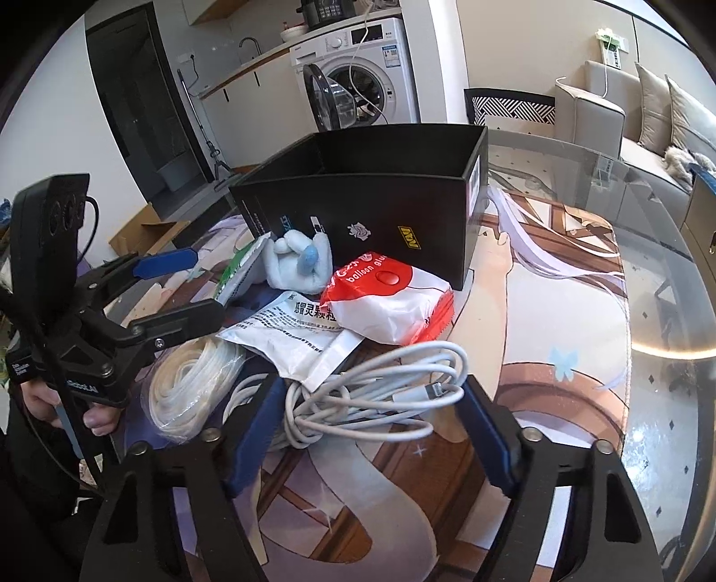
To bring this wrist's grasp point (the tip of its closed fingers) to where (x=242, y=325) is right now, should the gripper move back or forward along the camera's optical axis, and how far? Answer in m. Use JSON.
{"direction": "forward", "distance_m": 0.020}

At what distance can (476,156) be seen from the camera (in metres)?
0.131

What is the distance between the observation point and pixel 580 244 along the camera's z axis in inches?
6.64

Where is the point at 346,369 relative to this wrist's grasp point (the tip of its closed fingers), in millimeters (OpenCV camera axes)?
(-13, -8, 3)

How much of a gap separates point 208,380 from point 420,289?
127 mm

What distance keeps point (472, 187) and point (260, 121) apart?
1991mm

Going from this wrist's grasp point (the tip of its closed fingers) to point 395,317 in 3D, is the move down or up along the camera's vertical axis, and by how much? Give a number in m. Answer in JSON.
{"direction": "up", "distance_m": 0.033}

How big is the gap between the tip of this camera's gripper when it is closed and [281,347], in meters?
0.049

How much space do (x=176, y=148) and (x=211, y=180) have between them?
0.885m

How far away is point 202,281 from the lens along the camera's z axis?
23.5 centimetres

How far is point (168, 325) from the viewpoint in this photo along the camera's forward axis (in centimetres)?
10.7

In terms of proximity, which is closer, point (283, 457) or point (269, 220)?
point (283, 457)

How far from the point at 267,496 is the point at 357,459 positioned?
5.0cm

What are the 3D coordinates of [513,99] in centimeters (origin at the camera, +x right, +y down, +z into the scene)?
(79.2, -117.9, 103.9)

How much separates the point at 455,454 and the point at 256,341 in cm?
11.2

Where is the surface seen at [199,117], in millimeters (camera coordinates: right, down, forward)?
(-1411, -1583, 1496)

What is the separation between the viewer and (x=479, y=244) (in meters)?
0.188

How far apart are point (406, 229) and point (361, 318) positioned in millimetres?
58

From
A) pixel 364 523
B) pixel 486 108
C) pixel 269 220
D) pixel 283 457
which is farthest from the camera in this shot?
pixel 486 108

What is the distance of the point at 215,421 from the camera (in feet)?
0.443

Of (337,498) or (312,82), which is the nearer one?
(337,498)

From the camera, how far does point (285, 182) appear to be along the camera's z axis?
0.156 meters

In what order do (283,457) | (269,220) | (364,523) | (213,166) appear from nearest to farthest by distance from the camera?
1. (364,523)
2. (283,457)
3. (269,220)
4. (213,166)

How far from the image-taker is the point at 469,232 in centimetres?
14.5

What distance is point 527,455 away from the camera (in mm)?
63

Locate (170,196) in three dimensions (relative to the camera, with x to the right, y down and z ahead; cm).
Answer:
(-214.4, -121.6, 216.8)

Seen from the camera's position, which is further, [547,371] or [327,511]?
[547,371]
